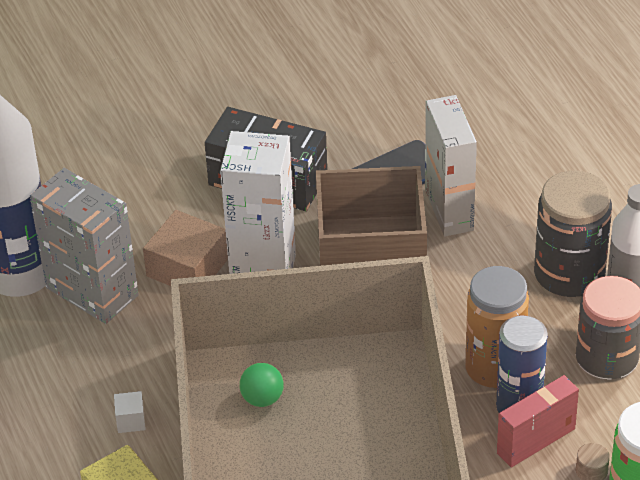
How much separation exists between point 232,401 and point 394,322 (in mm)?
218

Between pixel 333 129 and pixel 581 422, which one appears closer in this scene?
pixel 581 422

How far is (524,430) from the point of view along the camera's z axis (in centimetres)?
236.7

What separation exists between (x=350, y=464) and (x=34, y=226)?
482 mm

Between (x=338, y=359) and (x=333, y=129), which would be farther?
(x=333, y=129)

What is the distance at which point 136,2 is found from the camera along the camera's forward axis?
9.815ft

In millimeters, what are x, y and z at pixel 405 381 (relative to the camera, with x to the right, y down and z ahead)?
(100, 166, 2490)

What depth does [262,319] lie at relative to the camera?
2507mm

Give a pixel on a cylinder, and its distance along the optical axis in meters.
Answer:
(592, 462), 2.366 meters

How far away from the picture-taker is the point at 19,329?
2.568 metres

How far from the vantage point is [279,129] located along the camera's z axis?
2687 millimetres

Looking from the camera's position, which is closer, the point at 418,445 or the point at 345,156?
the point at 418,445

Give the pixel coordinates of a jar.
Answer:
(609, 328)

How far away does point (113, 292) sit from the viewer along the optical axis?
2550 mm

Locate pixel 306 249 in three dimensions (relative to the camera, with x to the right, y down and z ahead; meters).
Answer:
(-0.017, 0.012, 2.647)

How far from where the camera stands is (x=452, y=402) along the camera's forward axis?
231.5 cm

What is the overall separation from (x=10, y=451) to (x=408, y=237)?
0.534 meters

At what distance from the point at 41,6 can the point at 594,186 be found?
2.961ft

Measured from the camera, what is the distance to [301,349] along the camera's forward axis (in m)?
2.529
